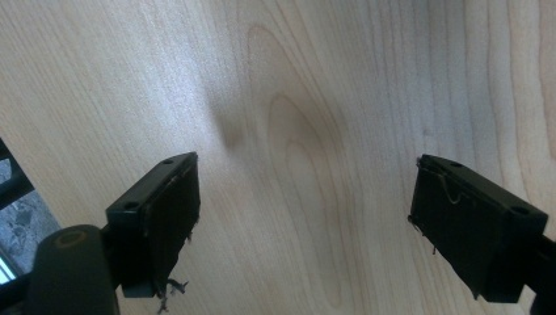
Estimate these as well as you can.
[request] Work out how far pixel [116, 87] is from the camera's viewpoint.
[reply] 121 mm
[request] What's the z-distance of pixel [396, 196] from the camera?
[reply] 142 mm
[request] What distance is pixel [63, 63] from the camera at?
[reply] 118 mm
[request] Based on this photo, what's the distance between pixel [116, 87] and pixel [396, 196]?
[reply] 139 mm
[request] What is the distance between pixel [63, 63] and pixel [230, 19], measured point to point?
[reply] 72 mm
